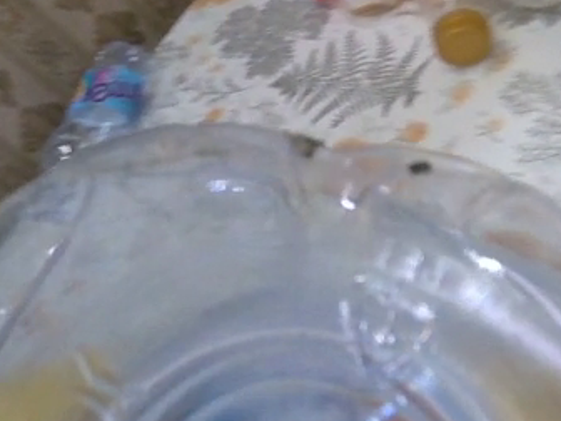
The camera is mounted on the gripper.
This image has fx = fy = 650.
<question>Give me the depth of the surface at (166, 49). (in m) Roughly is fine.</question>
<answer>Around 0.74 metres</answer>
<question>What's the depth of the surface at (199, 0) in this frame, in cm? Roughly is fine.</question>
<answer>Around 75 centimetres</answer>
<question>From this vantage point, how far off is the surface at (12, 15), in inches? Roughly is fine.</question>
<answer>Around 28 inches</answer>
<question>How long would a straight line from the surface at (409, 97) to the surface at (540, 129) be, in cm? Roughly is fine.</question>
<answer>Around 11 centimetres</answer>
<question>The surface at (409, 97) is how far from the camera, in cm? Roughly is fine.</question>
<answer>Around 48 centimetres</answer>
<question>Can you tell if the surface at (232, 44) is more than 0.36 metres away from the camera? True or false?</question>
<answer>True</answer>
